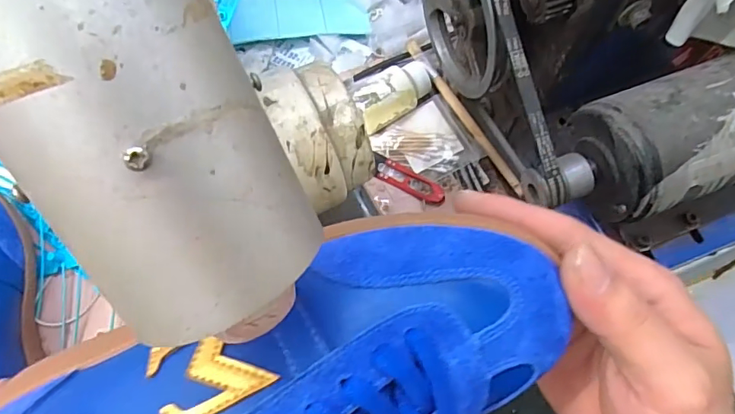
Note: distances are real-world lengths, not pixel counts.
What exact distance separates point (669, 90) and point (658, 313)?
0.209 metres

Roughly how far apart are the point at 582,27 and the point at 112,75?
1.060 ft

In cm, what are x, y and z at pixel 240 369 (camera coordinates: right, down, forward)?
(-4.1, 5.3, 16.2)

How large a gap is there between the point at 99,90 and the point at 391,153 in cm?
42.1

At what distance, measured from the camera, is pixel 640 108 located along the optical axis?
0.324 m

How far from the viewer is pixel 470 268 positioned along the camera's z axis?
0.174 m

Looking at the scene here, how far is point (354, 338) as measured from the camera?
16.5 cm

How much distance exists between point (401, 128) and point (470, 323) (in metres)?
0.365

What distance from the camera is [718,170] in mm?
327

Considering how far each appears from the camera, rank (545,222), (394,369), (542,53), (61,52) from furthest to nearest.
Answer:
(542,53), (545,222), (394,369), (61,52)

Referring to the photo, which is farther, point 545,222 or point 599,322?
point 545,222

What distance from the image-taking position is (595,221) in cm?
39.7

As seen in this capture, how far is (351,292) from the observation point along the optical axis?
17.2cm

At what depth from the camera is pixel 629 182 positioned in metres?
0.323

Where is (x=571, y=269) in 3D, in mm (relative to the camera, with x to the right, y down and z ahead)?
(72, 22, 178)

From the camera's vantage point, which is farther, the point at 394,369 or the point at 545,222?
the point at 545,222

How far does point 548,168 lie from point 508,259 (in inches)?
6.86

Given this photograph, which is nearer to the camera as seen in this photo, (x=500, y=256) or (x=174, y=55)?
(x=174, y=55)

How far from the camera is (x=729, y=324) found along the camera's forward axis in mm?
1003

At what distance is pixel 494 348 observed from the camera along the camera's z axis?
17.5 centimetres

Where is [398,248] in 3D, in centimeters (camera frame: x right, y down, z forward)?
(1.1, 1.5, 17.8)

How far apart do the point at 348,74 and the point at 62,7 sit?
470 millimetres

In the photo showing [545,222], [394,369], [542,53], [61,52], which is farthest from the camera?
[542,53]
